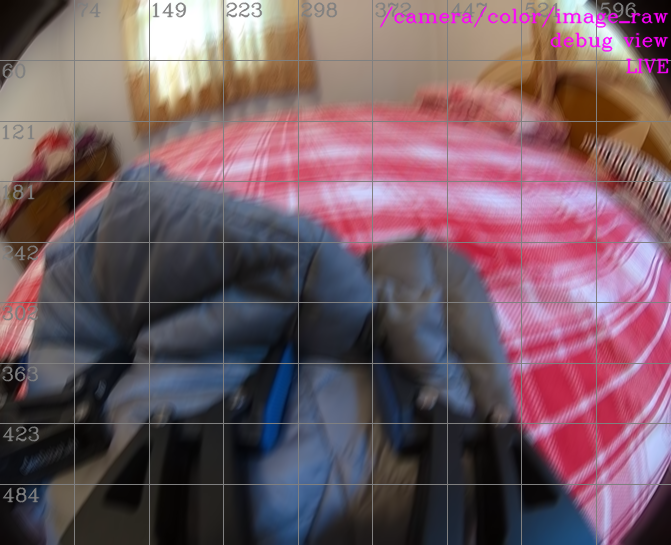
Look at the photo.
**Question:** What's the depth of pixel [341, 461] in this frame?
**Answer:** Roughly 7.6 centimeters.

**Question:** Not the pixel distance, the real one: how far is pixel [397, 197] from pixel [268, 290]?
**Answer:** Roughly 18.8 centimeters.

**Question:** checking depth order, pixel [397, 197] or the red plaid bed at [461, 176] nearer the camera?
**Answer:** Pixel [397, 197].

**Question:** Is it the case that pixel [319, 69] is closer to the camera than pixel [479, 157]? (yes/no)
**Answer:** No.

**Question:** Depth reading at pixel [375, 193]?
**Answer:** Roughly 24.8 centimeters.

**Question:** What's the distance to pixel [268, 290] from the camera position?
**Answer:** Roughly 10.2 centimeters.

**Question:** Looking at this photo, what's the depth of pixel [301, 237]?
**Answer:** Roughly 9.7 centimeters.

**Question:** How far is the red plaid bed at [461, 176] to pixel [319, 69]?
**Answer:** Roughly 176.8 centimeters.

